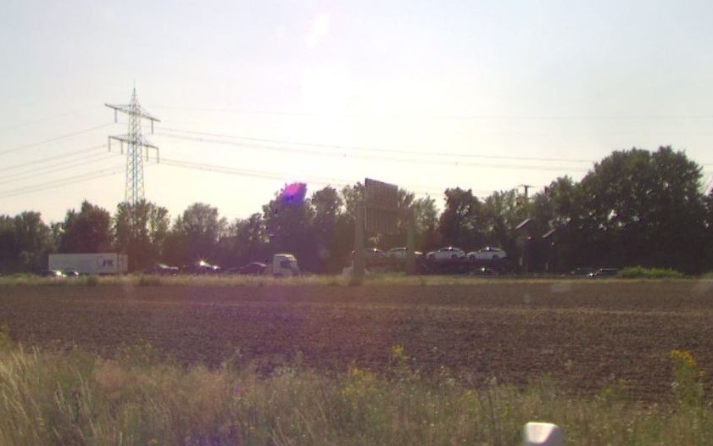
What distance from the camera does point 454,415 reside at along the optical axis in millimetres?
5919

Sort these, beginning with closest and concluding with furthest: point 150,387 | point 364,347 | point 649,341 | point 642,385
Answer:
point 150,387 → point 642,385 → point 364,347 → point 649,341

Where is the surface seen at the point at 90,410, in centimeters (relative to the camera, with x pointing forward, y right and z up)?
(646, -216, -146)

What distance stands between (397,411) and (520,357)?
6067 millimetres

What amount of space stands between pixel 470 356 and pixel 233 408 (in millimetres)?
6263

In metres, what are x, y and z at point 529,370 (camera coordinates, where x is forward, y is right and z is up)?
(10.69, 2.13, -1.78)

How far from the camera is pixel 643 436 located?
5.67m

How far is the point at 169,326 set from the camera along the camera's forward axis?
56.8ft

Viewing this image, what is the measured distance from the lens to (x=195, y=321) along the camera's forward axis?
18.6m

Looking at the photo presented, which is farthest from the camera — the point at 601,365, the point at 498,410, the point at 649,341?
the point at 649,341

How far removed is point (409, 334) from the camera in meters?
15.4

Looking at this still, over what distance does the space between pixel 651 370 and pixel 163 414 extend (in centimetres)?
653

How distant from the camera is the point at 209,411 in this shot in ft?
22.4

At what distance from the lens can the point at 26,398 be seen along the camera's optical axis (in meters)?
6.46

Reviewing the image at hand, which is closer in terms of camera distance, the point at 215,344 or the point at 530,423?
the point at 530,423

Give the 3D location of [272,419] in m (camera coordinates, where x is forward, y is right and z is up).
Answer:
(6.15, -0.63, -1.42)

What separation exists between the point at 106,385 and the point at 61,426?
849 mm

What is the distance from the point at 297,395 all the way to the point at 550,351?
24.6ft

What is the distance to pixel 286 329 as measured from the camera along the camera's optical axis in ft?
55.2

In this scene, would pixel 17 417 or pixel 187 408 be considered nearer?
pixel 17 417

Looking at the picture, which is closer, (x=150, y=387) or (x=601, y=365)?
(x=150, y=387)

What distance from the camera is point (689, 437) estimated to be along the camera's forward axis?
5.67 metres

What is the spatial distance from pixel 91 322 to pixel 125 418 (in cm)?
1266
